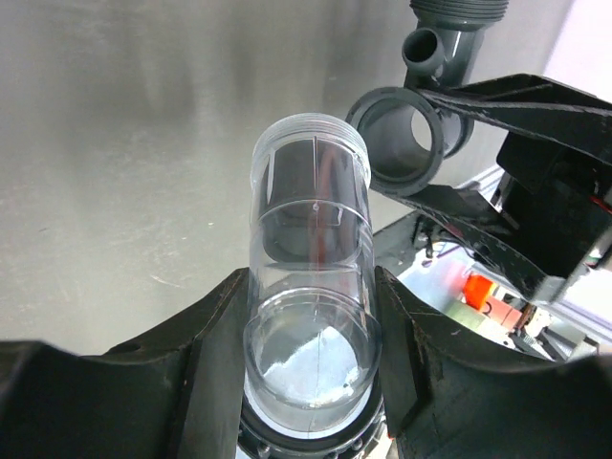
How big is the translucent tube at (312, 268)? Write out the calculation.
Physical span ~ 12.3 cm
Edge pixels: (312, 114), (312, 431)
Span in pixels = 431 - 114 = 317 px
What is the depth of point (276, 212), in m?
0.14
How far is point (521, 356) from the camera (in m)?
0.06
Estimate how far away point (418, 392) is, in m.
0.08
